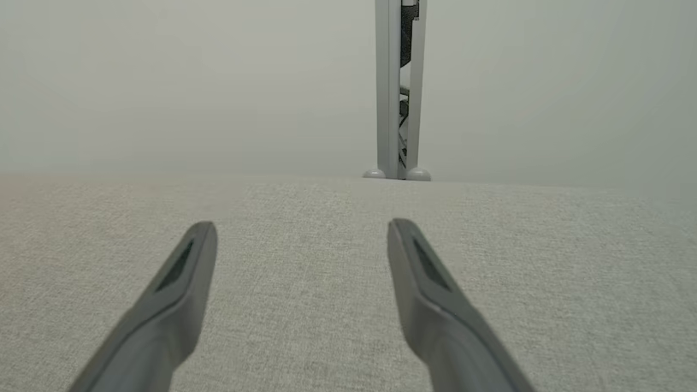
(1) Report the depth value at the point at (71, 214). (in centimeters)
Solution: approx. 35.3 centimeters
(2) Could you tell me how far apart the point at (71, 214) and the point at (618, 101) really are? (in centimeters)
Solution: approx. 64.3 centimeters
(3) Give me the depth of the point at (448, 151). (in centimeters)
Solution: approx. 65.1 centimeters
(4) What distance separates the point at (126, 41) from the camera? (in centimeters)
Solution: approx. 61.4 centimeters
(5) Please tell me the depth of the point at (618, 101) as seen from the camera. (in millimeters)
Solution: approx. 571 millimeters
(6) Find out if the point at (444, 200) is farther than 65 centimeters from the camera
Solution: no
